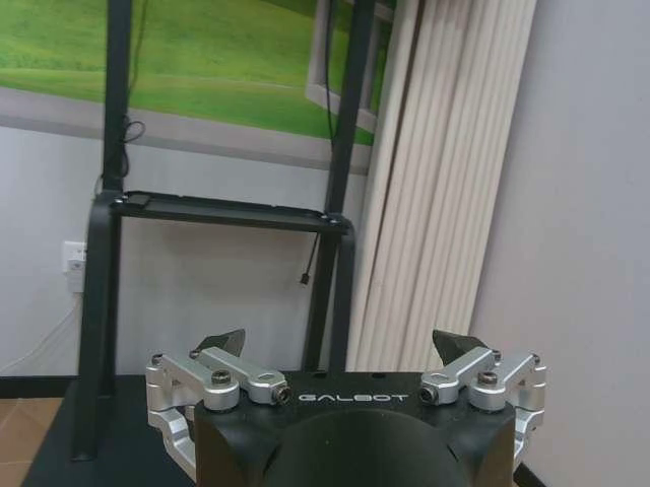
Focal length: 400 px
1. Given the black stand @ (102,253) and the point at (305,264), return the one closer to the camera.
black stand @ (102,253)
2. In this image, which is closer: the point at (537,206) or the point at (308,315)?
point at (537,206)
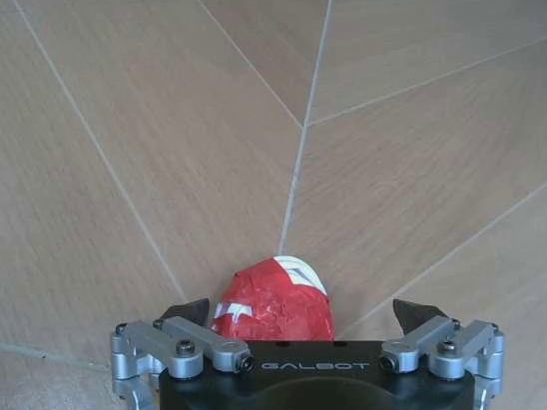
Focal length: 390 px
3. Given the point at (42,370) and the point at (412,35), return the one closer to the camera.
point at (42,370)
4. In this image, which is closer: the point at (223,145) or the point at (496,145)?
point at (223,145)
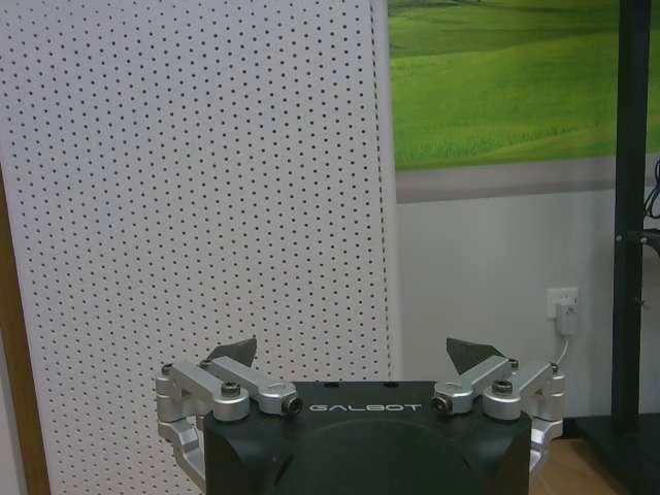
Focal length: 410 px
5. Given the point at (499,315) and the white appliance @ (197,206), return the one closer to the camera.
white appliance @ (197,206)
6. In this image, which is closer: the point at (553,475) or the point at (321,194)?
point at (321,194)
